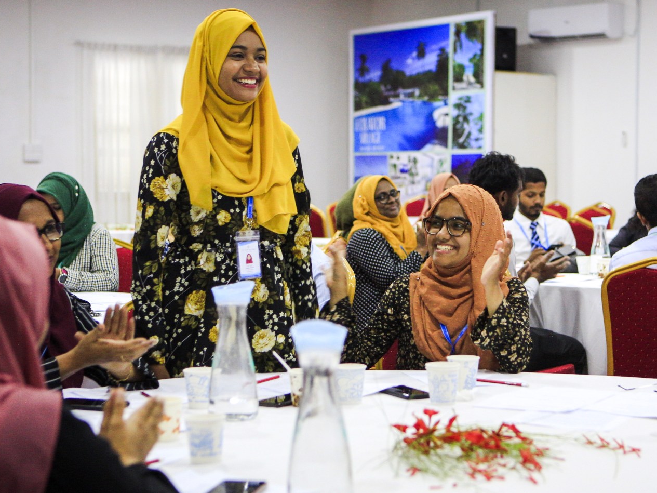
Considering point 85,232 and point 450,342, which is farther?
point 85,232

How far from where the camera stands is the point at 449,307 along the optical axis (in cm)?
268

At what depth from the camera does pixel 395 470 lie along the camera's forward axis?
59.1 inches

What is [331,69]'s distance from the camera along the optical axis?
36.8 ft

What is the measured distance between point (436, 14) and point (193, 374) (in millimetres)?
9130

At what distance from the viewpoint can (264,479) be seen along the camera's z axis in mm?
1486

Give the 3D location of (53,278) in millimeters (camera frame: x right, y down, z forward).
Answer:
(-723, 84, 2464)

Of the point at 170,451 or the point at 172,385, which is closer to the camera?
the point at 170,451

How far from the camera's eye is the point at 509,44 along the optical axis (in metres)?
9.32

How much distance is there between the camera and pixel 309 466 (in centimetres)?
131

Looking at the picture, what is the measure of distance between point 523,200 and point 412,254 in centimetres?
212

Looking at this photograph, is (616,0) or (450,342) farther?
(616,0)

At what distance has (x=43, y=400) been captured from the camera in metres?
1.15

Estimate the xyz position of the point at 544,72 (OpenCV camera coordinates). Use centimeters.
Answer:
(231, -186, 969)

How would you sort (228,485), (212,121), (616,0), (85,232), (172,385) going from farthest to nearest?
1. (616,0)
2. (85,232)
3. (212,121)
4. (172,385)
5. (228,485)

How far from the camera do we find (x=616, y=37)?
29.0 feet

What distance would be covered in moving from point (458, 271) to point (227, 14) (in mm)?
1018

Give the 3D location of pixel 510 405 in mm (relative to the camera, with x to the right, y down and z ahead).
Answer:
(401, 350, 1979)

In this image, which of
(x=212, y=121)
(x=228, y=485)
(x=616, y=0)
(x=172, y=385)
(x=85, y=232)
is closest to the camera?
(x=228, y=485)

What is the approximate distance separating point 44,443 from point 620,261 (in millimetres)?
3355

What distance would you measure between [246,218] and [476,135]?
6849 millimetres

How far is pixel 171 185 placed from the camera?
8.47 ft

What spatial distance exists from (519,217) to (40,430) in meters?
4.83
